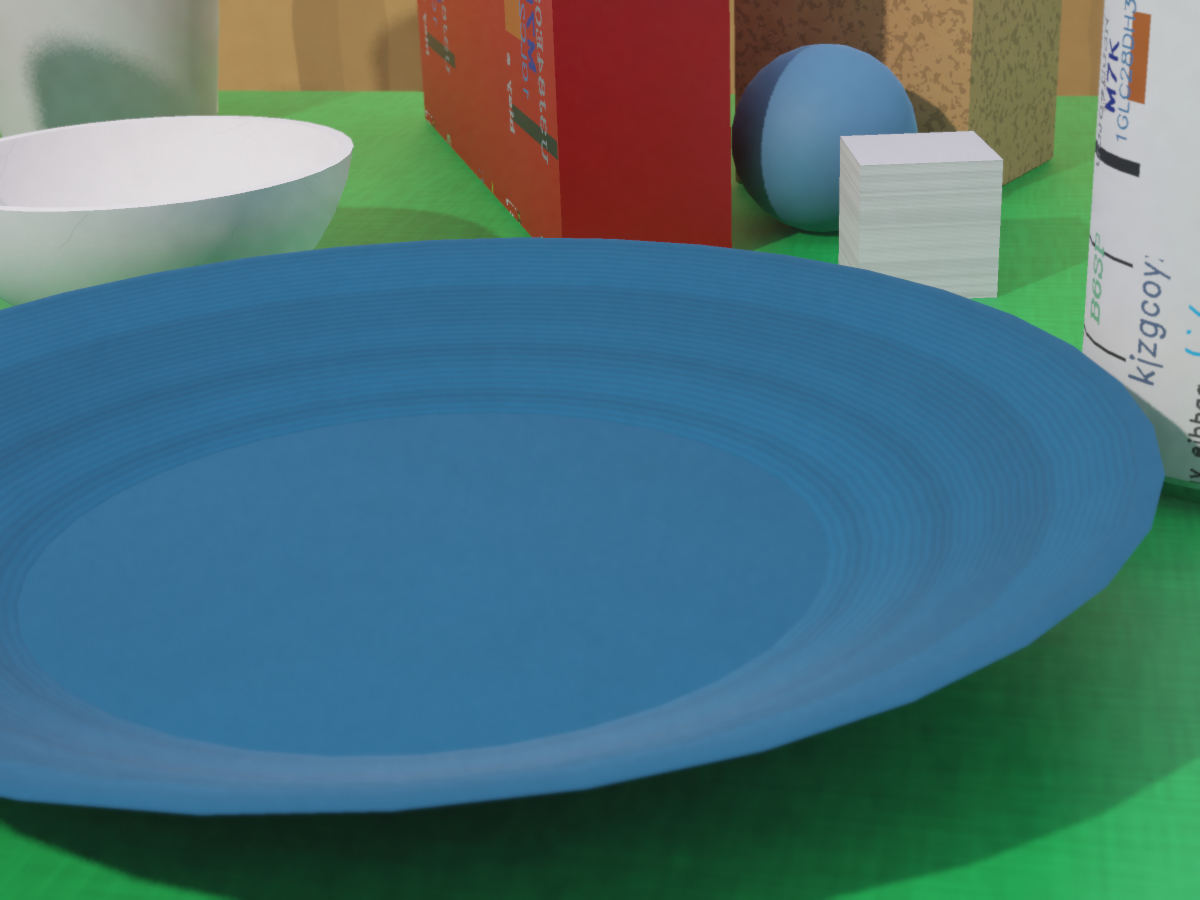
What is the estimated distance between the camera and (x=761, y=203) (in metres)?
0.423

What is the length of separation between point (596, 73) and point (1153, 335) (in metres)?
0.159

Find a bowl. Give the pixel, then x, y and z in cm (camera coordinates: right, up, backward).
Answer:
(157, 174), at (-10.1, 6.3, -41.9)

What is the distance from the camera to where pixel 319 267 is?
33.6cm

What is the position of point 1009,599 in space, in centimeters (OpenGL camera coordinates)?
(4.6, -1.7, -20.6)

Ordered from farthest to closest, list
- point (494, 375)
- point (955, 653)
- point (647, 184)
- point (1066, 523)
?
point (647, 184)
point (494, 375)
point (1066, 523)
point (955, 653)

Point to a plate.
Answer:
[521,517]

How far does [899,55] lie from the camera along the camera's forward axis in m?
0.442

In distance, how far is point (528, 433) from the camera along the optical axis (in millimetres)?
302

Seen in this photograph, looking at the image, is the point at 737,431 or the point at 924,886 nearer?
the point at 924,886

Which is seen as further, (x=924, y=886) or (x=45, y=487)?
(x=45, y=487)

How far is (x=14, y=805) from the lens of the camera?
20.8 cm

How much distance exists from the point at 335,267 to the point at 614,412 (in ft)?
0.212

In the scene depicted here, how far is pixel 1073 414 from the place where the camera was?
0.254 meters

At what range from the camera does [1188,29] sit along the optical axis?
0.251 m

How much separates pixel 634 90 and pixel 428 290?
0.280ft

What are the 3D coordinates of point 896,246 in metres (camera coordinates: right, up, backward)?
(0.060, 0.041, -0.373)

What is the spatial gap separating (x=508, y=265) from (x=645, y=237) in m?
0.074

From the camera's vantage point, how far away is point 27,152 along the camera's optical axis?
406mm
